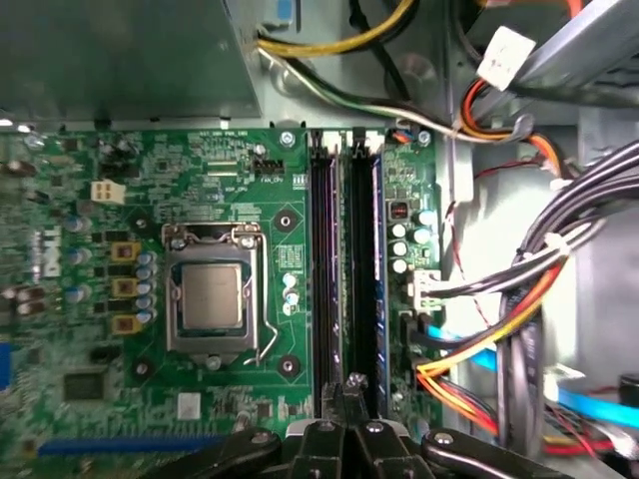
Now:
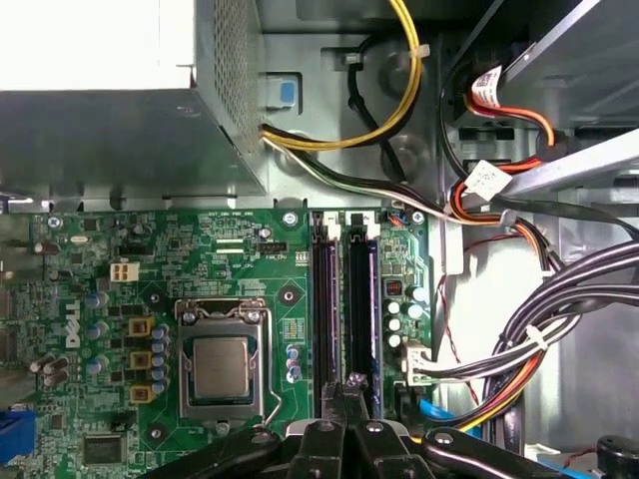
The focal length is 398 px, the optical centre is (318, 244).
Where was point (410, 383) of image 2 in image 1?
[418, 308]
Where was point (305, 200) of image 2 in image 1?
[303, 122]
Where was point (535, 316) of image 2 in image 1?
[556, 223]
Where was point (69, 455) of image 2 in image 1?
[48, 392]
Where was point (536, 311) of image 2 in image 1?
[557, 217]
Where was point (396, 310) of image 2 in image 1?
[402, 234]
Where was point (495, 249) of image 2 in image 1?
[506, 178]
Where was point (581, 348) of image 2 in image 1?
[598, 285]
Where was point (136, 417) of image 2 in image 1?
[120, 351]
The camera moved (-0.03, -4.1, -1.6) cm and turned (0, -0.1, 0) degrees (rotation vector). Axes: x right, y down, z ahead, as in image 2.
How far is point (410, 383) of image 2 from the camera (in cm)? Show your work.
In image 1: (418, 308)
Lens distortion: small
Corrected for the turn = (418, 308) rotated by (0, 0.1, 0) degrees = (419, 308)
Shift in y = 308 - 383 = -75 px
Pixels from centre = 308 - 244 = 64 px
Depth = (focal length · move down - pixels from centre · move ahead) / shift = (398 · (-4.1) - 64 · (-1.6)) / (-75) = (-1631.8 - (-102.4)) / (-75) = -1529.4 / (-75) = 20.4 cm
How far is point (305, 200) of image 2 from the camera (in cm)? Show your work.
In image 1: (303, 122)
Lens distortion: small
Corrected for the turn = (303, 122) rotated by (0, 0.1, 0) degrees = (304, 122)
Shift in y = 122 - 200 = -78 px
Pixels from centre = 122 - 244 = -122 px
Depth = (focal length · move down - pixels from centre · move ahead) / shift = (398 · (-4.1) - (-122) · (-1.6)) / (-78) = (-1631.8 - 195.2) / (-78) = -1827 / (-78) = 23.4 cm
